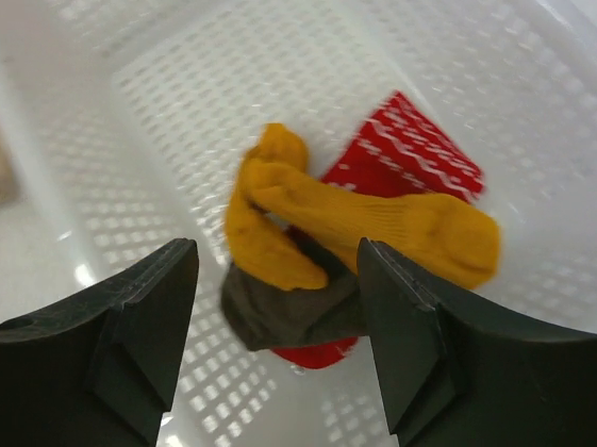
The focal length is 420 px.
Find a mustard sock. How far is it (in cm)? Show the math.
Position in the image: (434, 229)
Endpoints: (260, 207), (498, 252)
Size in pixels = √((498 - 260)² + (252 - 207)²) = 242 px
Physical size ≈ 12.2 cm
Distance from the camera = focal length × physical size / size in pixels = 420 × 12.2 / 242 = 21.2 cm
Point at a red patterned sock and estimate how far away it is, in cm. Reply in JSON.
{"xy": [399, 154], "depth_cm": 24.7}
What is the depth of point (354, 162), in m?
0.255
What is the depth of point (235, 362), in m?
0.239
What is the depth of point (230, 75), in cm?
31.6
